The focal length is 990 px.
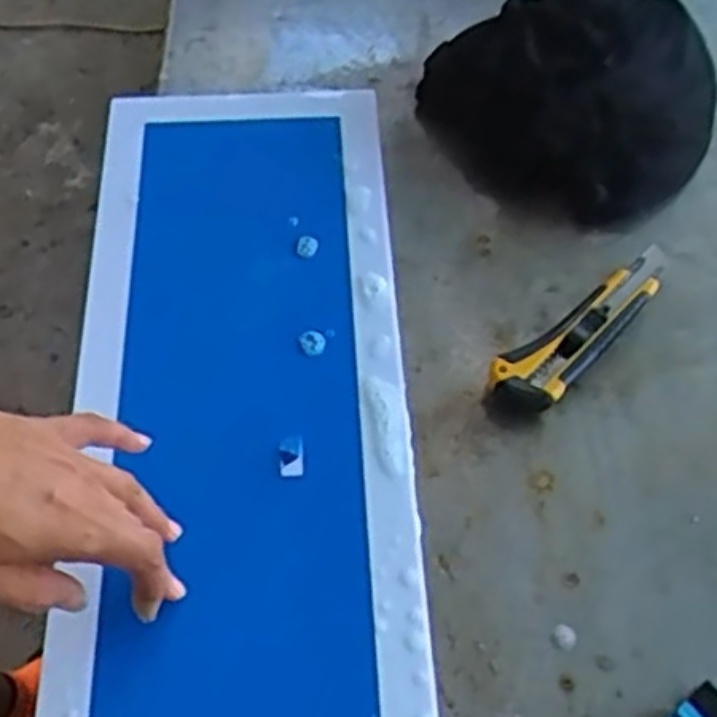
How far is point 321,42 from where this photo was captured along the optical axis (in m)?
0.812

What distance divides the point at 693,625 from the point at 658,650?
2.7 cm

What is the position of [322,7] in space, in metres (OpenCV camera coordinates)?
(-0.031, -0.300, 0.841)

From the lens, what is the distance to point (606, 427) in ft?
1.980

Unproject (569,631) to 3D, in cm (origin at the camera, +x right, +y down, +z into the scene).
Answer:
(11.1, 14.4, 52.7)

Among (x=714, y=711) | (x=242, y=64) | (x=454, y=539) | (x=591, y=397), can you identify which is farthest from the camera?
(x=242, y=64)

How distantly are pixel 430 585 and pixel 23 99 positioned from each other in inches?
61.46

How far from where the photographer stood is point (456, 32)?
788mm

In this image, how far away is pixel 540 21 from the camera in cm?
75.0

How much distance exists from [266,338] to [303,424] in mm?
67

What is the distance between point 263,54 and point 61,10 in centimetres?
138.7

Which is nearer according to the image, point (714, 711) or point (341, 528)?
point (714, 711)

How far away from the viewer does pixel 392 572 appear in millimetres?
531

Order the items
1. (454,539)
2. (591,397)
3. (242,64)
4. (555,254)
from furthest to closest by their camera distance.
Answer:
(242,64) → (555,254) → (591,397) → (454,539)

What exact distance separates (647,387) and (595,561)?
12.2cm

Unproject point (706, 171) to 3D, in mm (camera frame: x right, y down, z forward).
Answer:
(246, -132, 704)

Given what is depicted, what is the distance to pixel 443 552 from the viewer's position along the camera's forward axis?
553mm

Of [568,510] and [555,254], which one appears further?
[555,254]

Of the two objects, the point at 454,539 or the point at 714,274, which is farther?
the point at 714,274

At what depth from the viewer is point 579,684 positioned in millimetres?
514

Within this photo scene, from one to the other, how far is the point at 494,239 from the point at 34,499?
379mm

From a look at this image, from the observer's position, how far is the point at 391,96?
2.550 feet

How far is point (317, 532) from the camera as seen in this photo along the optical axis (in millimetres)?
626
